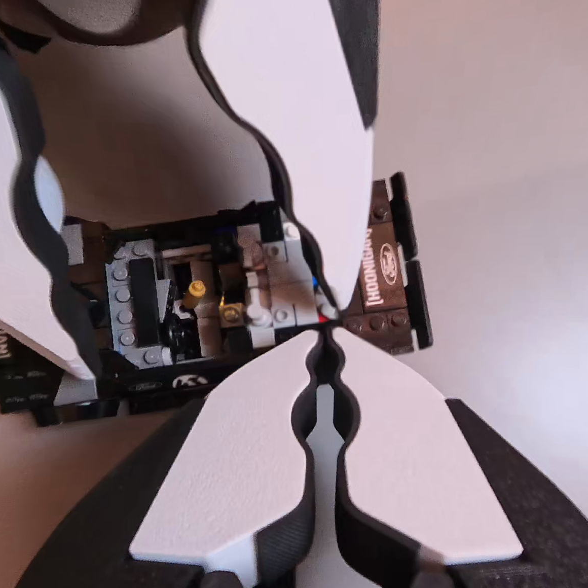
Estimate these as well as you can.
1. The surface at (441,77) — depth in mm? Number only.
195
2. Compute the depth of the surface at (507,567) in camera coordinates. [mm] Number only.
53
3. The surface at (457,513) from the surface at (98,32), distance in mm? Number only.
129
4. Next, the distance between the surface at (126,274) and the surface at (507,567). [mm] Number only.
148
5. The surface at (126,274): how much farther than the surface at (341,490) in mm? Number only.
90
